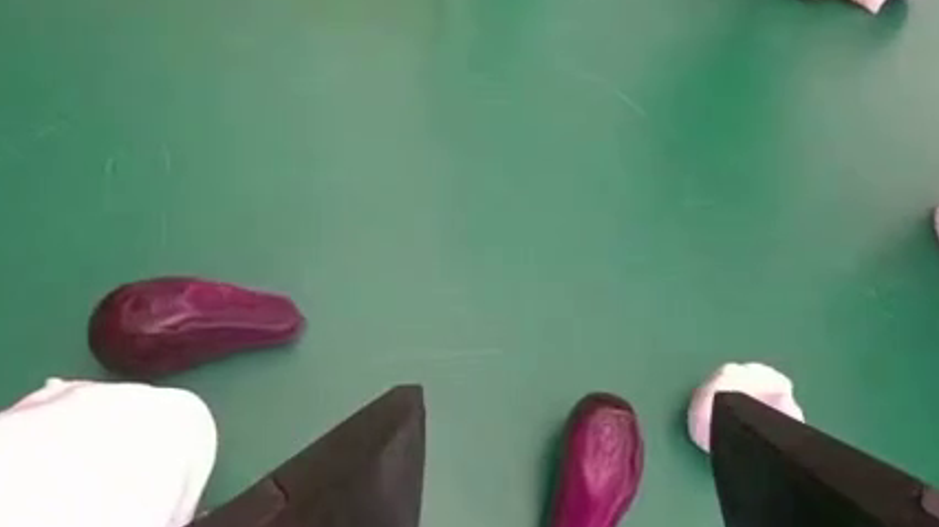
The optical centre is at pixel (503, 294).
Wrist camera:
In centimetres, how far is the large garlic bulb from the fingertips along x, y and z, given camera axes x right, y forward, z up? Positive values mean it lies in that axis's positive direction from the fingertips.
(-10.8, 4.7, -2.1)
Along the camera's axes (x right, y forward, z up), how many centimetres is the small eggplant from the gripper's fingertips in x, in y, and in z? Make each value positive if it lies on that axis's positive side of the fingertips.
(1.5, 9.4, -3.6)
